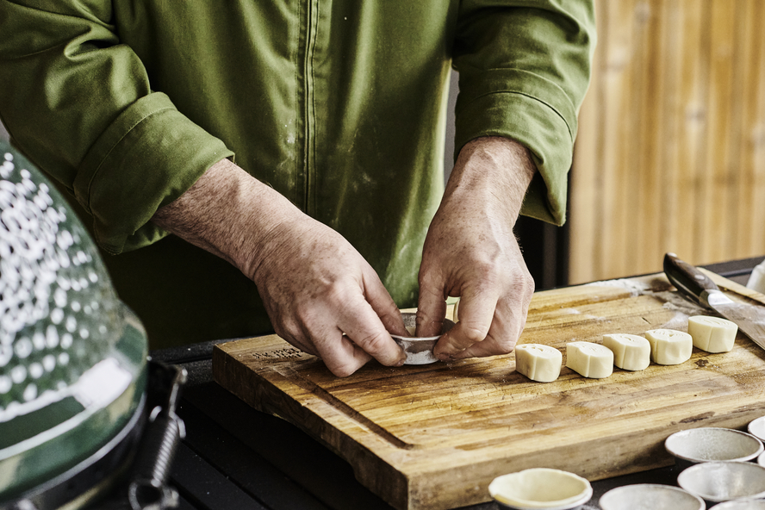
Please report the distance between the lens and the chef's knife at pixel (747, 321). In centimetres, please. Roughly 118.8cm from the viewpoint.
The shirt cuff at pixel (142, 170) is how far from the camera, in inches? I'd estimate 44.7in.
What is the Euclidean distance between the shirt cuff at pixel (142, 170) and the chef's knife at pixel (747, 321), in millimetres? It comes to 443mm.
